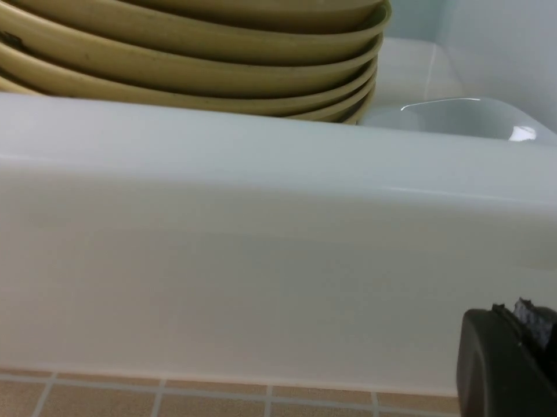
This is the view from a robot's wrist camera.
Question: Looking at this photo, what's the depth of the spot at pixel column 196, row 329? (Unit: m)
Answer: 0.223

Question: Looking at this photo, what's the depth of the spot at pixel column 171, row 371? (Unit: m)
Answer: 0.252

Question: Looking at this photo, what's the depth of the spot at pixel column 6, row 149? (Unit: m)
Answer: 0.155

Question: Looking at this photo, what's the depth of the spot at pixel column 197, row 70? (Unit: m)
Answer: 0.222

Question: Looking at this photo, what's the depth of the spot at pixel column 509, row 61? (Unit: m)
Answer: 0.436

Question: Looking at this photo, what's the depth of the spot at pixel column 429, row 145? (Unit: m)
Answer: 0.173

